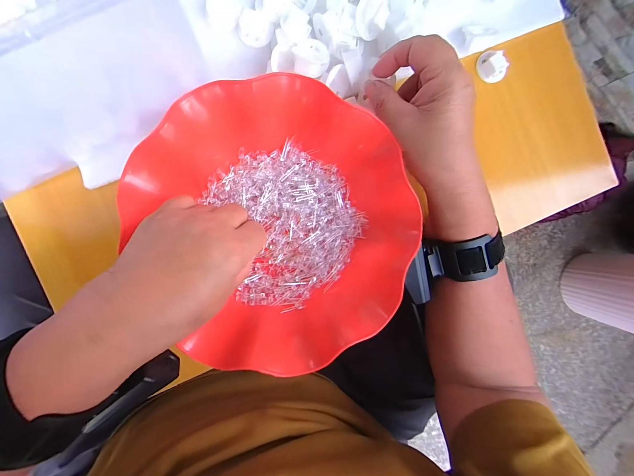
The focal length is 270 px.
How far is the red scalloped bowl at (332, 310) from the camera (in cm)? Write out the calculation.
Edges: (119, 224), (422, 224)
Physical size ≈ 26.6 cm
Apparent size = 422 − 119 = 303 px
Distance from the camera = focal length × physical size ÷ apparent size = 270 × 26.6 ÷ 303 = 23.7 cm
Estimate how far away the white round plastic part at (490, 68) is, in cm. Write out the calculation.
Edges: (475, 65), (509, 65)
Physical size ≈ 3.5 cm
Apparent size = 509 − 475 = 34 px
Distance from the camera = focal length × physical size ÷ apparent size = 270 × 3.5 ÷ 34 = 27.8 cm
